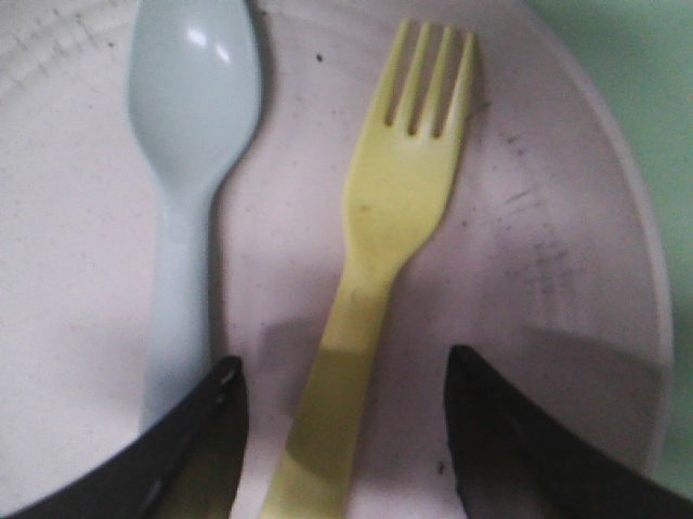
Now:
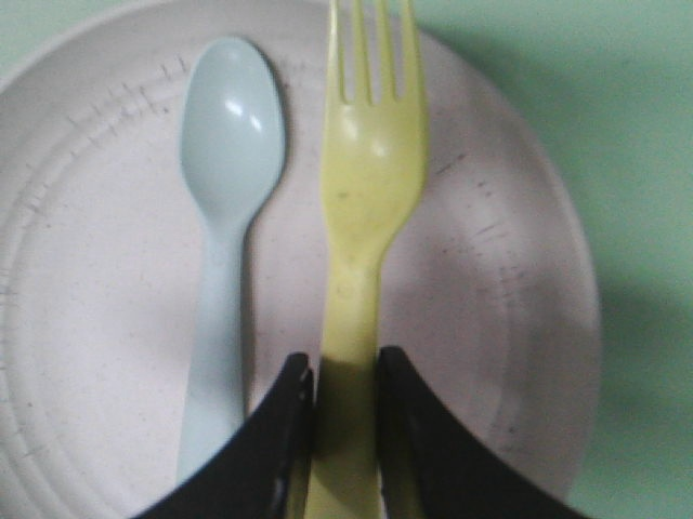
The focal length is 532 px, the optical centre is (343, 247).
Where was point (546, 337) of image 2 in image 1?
[593, 333]
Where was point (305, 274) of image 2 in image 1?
[290, 253]
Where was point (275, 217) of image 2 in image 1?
[252, 182]
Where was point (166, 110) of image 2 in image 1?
[110, 44]
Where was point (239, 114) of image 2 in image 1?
[204, 48]
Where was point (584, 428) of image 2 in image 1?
[643, 448]
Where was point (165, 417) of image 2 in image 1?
[116, 431]
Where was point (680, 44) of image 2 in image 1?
out of view
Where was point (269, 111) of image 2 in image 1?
[241, 43]
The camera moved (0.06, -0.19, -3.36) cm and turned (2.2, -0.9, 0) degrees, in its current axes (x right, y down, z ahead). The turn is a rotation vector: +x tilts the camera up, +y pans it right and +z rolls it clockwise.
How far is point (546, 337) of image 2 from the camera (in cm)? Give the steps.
Match in image 1: (593, 333)
Lens distortion: small
With the camera's turn undone = (593, 333) rotated by (-2.2, 0.9, 0) degrees = (605, 355)
Disparity in x = 605 - 546 = 59 px
Pixels from centre = 605 - 343 = 262 px
Depth = (focal length * move right - pixels from centre * move ahead) / disparity = (532 * 0.06 - 262 * (-3.36)) / 59 = (31.92 - (-880.32)) / 59 = 912.24 / 59 = 15.5 cm
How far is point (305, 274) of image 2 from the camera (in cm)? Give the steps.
Match in image 1: (290, 253)
Lens distortion: small
With the camera's turn undone = (290, 253) rotated by (-2.2, 0.9, 0) degrees = (298, 273)
Disparity in x = 298 - 305 = -7 px, too small to triangulate
Depth ≈ 16.9 cm
